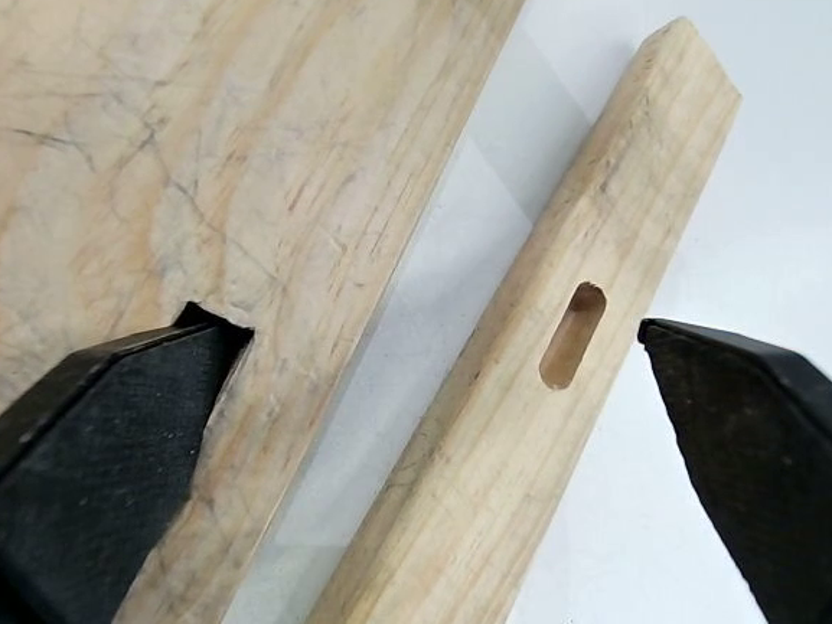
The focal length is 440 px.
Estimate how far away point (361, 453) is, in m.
0.116
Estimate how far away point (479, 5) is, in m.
0.125
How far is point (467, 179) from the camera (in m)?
0.134
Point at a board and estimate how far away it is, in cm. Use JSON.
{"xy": [440, 551], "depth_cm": 9.9}
